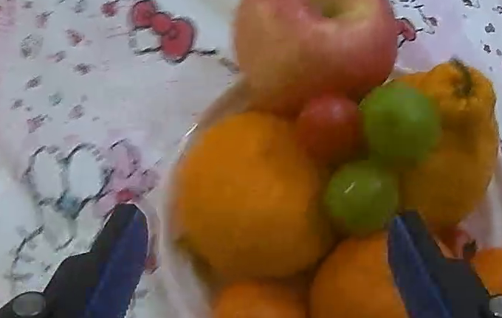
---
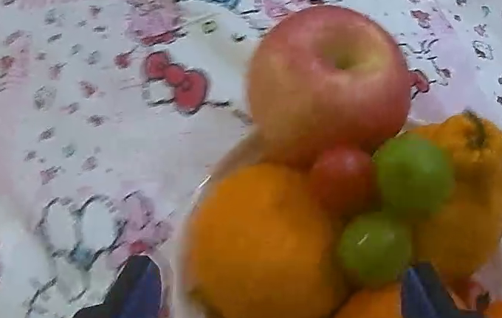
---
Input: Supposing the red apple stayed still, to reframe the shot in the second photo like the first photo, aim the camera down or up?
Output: down
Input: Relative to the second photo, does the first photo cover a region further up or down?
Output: down
